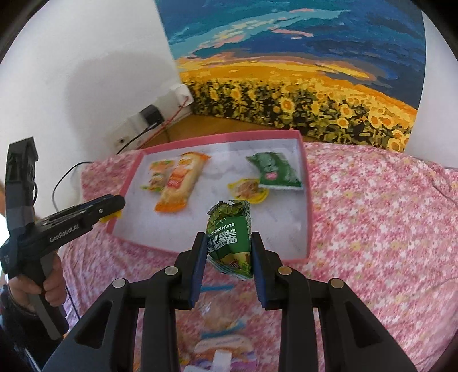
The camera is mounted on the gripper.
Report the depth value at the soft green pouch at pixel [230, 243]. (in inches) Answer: 4.1
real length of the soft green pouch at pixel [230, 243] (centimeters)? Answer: 5.0
